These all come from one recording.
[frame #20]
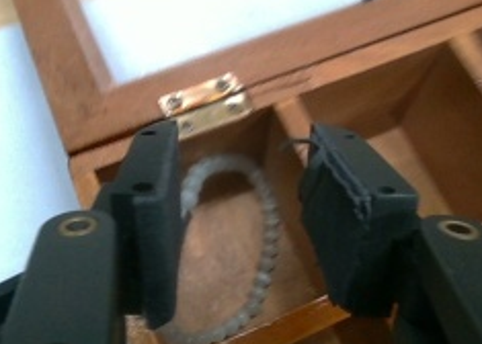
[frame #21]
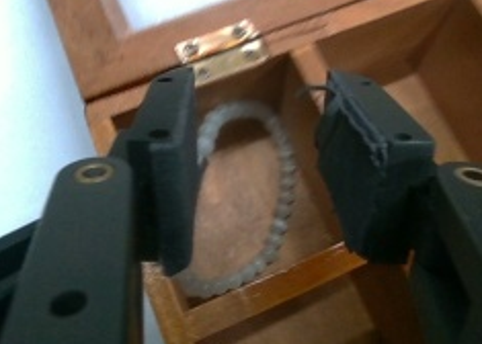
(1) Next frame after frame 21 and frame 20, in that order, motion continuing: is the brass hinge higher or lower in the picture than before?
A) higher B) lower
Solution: B
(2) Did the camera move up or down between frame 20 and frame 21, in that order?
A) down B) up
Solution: A
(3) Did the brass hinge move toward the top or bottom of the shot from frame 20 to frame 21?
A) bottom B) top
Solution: B
